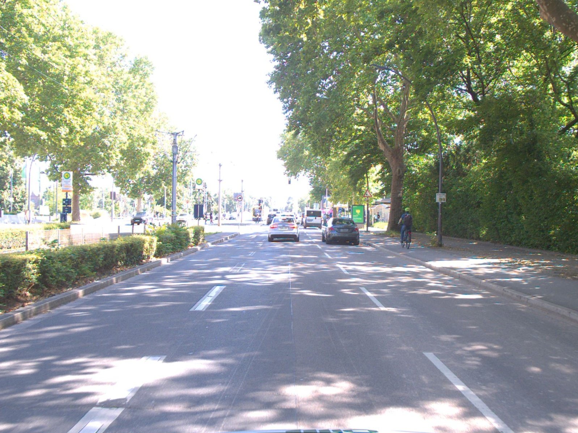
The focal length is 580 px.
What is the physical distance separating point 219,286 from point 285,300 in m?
2.64

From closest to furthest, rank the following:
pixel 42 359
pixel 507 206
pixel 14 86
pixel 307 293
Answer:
pixel 42 359, pixel 307 293, pixel 507 206, pixel 14 86

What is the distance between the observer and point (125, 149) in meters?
58.8

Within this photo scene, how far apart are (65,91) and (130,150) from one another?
25.9 metres

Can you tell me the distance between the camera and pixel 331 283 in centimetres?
1333

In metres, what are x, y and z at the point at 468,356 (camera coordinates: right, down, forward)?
(2.03, 1.51, 6.56)

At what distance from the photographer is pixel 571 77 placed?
23483 mm

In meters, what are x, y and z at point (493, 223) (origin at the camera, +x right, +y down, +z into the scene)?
(10.20, 0.33, 28.87)

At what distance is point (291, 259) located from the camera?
2056 cm

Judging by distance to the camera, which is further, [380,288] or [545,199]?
[545,199]

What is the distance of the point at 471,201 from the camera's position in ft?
107

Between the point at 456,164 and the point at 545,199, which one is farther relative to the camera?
the point at 456,164

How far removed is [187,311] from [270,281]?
4388mm

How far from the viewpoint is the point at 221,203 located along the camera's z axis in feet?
229

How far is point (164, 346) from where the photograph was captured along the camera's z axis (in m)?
6.89

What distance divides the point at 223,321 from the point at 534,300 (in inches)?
237

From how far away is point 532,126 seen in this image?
78.3 feet

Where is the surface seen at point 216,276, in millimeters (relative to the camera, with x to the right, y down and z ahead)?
(-1841, 1458, 14975)

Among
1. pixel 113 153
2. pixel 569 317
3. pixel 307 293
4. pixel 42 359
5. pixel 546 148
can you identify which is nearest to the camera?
pixel 42 359

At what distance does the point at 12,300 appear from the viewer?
9804 mm

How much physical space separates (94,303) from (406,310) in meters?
5.51

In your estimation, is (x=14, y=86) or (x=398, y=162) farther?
(x=398, y=162)

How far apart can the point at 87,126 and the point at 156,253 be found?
82.9ft
